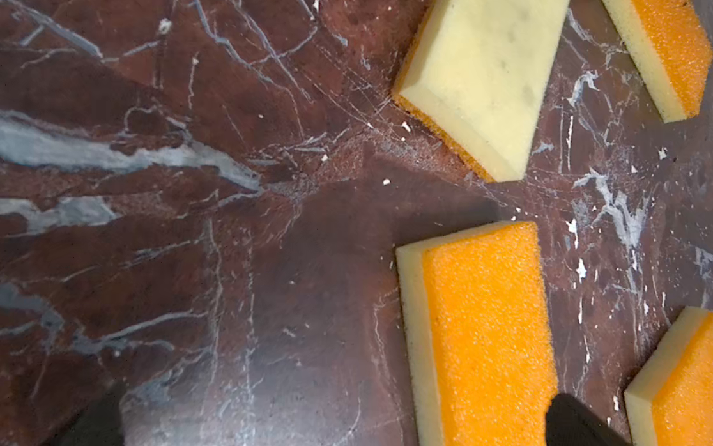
How far from the camera would you say the spot at (133, 110) is?
Answer:
123 mm
How far from the camera would you say the spot at (209, 307) is?
Answer:
137 mm
How far from the camera would you say the spot at (13, 439) is?
Answer:
109 mm
How far from the camera would you say the spot at (439, 321) is?
Answer:
172 mm
How far from the camera would you say the spot at (579, 378) is?
Answer:
262 mm
How far from the camera would you say the spot at (361, 354) is?
Answer:
174 mm
What is the Euclidean distance between the spot at (579, 378) and the spot at (133, 110)?
Answer:
263 mm
